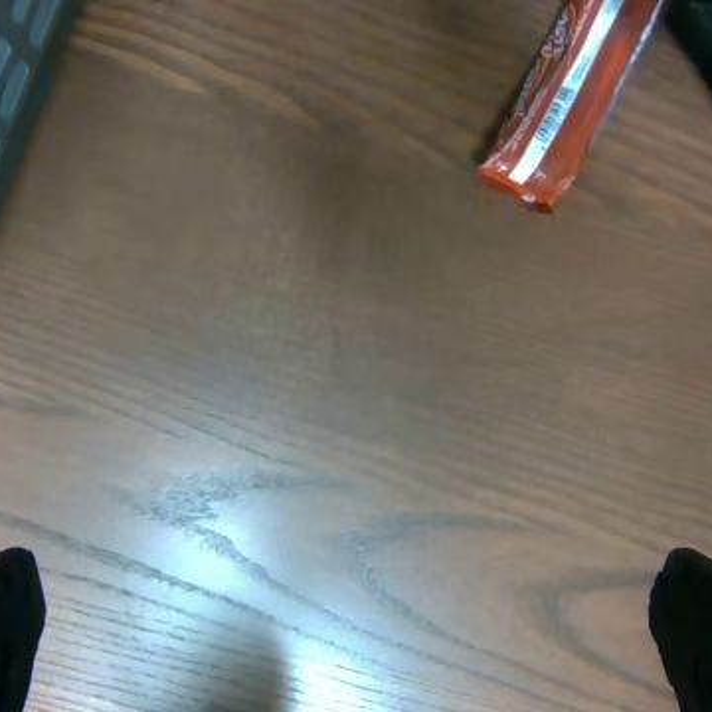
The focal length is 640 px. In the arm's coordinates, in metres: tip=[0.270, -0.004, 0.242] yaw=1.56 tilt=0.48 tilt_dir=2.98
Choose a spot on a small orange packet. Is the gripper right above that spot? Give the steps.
Small orange packet: at (602, 30)
Where the gripper would land: (306, 426)
Gap right in the image ~ 0.148 m
Gap up in the image ~ 0.205 m
Image right, in the arm's axes = (cos(yaw), sin(yaw)) = (cos(1.56), sin(1.56)) = (0.011, 1.000)
Image up, in the arm's axes = (-sin(yaw), cos(yaw)) = (-1.000, 0.011)
Move = gap right * image right + gap up * image up = 0.148 * (0.011, 1.000) + 0.205 * (-1.000, 0.011) = (-0.203, 0.150) m
Target = tip + move = (0.270, -0.004) + (-0.203, 0.150) = (0.067, 0.146) m
Length of the move = sqrt((-0.203)**2 + 0.150**2) = 0.252 m
Lined up (within 0.02 m)? 0.252 >= 0.02, so no
